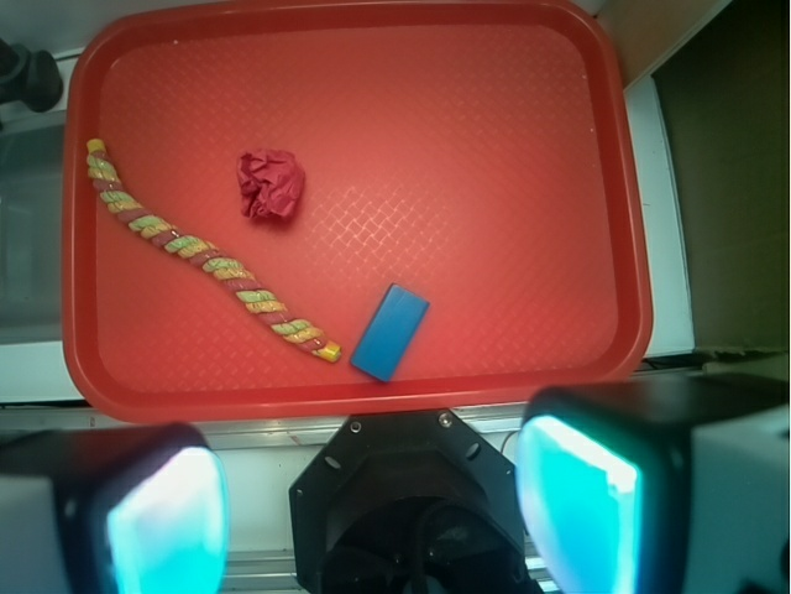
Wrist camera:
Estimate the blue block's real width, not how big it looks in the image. I'd estimate 3.0 cm.
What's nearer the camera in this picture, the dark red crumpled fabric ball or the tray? I'd say the dark red crumpled fabric ball.
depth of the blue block 27.0 cm or so.
